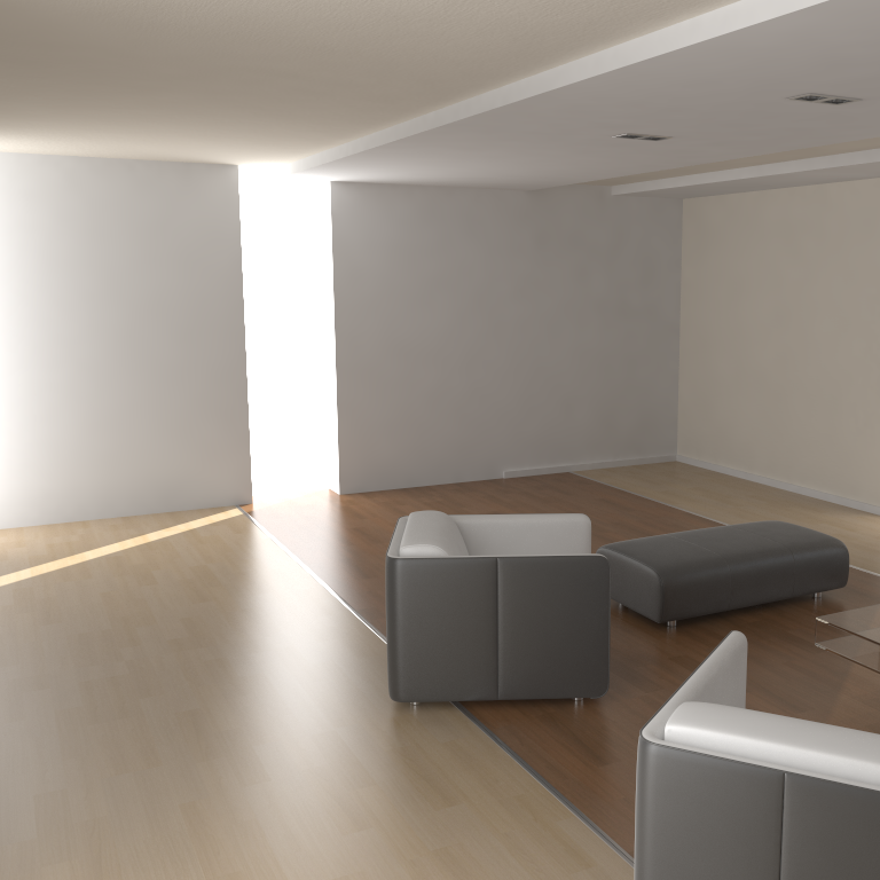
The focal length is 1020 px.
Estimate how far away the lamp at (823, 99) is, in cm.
422.0
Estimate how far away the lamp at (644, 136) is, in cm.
538.3
